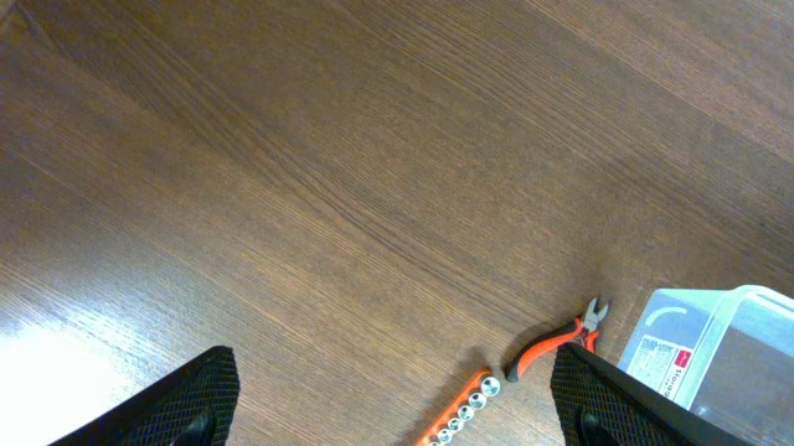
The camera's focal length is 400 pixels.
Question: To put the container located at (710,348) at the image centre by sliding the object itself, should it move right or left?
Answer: left

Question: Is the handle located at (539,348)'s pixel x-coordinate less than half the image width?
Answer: no

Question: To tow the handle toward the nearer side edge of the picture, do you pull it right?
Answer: yes

